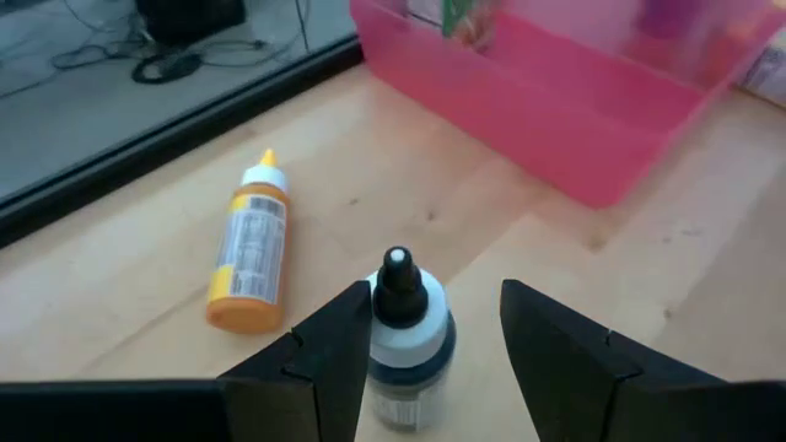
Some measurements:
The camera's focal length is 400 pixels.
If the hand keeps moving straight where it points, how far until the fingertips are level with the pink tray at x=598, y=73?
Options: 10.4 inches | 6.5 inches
10.4 inches

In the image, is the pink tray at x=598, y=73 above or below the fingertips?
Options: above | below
above

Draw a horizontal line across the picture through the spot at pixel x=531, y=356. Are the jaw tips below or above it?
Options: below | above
above

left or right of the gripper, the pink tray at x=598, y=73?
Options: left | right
right

